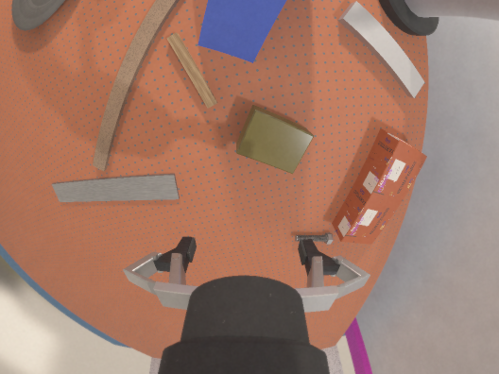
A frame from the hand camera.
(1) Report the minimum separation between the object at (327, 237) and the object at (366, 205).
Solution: 15 mm
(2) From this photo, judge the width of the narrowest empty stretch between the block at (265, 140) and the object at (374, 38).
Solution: 118 mm
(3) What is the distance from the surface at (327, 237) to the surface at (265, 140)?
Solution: 186 mm
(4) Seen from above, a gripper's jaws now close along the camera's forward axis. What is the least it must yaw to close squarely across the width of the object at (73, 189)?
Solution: 1 degree
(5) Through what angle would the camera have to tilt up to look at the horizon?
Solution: 58 degrees
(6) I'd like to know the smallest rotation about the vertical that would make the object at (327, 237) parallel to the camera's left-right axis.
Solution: 6 degrees
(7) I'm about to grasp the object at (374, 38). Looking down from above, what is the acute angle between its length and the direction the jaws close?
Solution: 30 degrees
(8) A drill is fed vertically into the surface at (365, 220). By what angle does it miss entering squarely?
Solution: 0 degrees
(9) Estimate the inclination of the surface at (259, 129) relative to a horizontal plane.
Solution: 0 degrees
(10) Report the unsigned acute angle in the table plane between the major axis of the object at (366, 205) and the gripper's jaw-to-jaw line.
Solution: 77 degrees
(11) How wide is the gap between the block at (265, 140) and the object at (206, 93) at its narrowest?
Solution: 33 mm
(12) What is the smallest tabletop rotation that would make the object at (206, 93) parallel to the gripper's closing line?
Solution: 64 degrees
